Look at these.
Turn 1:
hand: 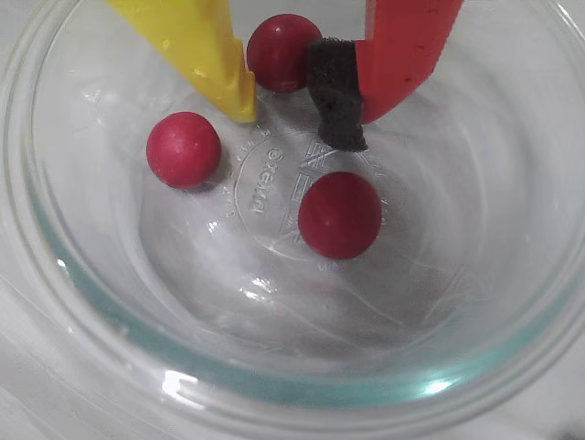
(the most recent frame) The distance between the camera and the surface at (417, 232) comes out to 10.9 centimeters.
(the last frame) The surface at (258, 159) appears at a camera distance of 11.1 centimeters.
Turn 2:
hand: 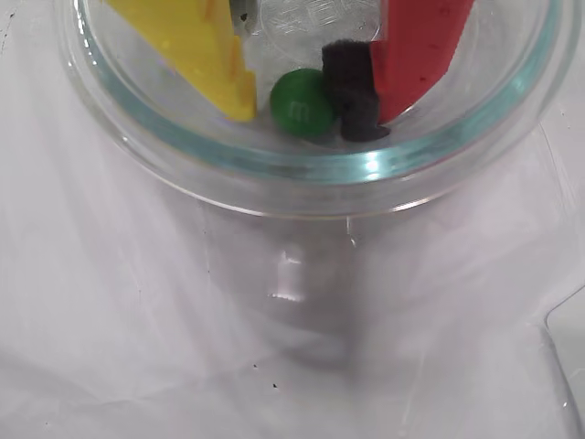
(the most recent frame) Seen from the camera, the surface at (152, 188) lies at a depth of 13.4 centimeters.
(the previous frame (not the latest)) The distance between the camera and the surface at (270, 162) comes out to 11.0 centimeters.
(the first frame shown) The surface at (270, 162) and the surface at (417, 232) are 7.9 centimeters apart.
